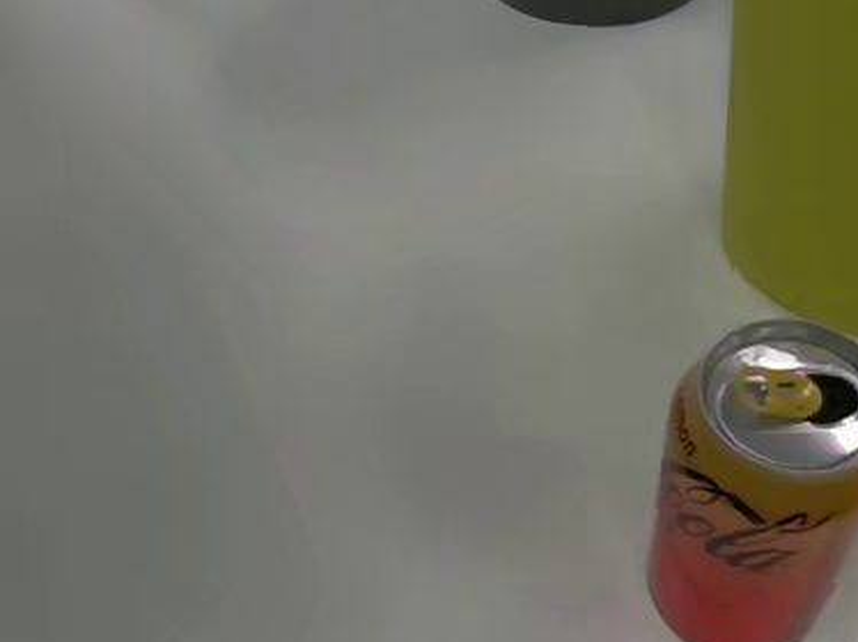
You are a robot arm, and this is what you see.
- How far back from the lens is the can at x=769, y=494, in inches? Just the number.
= 9.5
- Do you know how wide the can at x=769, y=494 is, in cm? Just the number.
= 6.2
